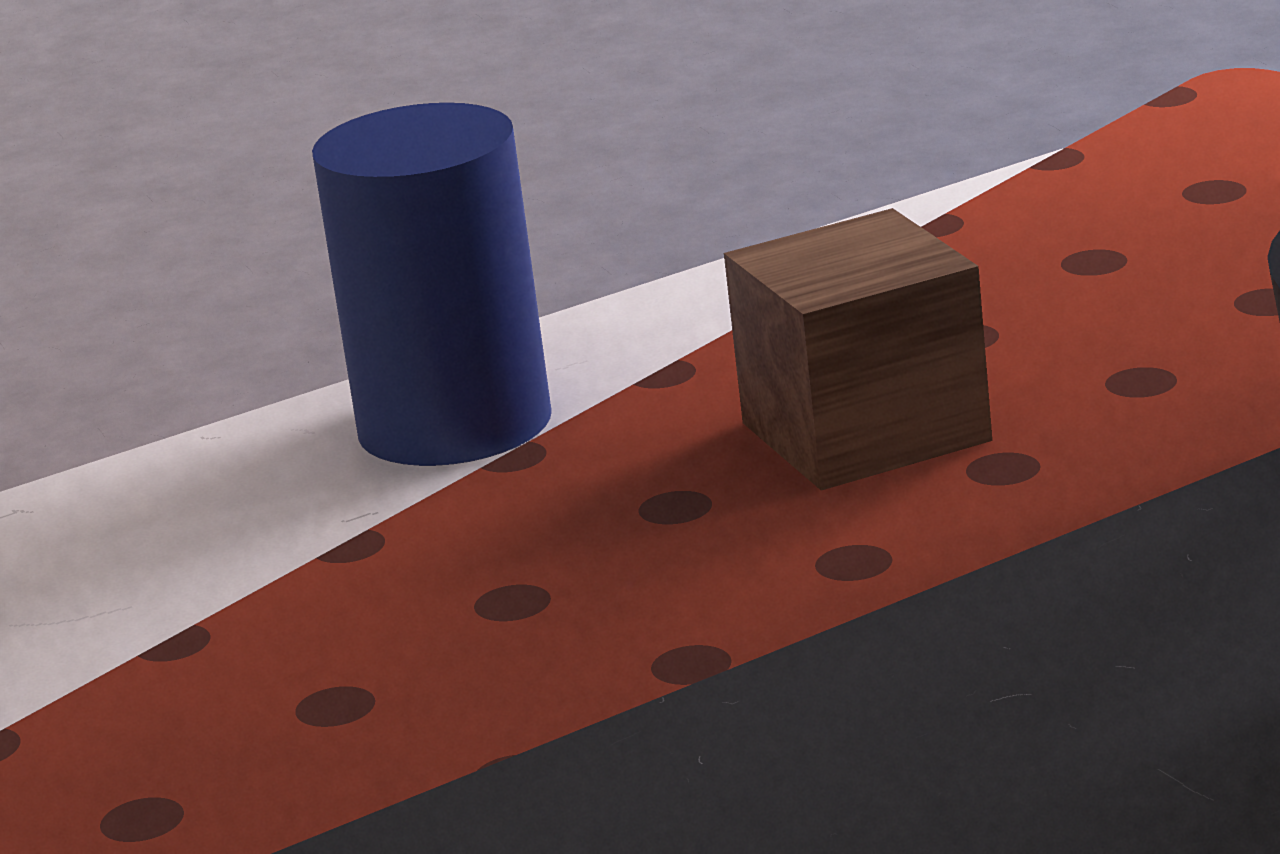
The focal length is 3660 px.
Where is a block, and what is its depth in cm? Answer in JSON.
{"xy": [859, 347], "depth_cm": 79.3}
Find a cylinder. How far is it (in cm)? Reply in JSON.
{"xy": [433, 282], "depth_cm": 82.0}
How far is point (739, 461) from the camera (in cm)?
82.1
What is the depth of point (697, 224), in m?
3.397
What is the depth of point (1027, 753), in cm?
67.5
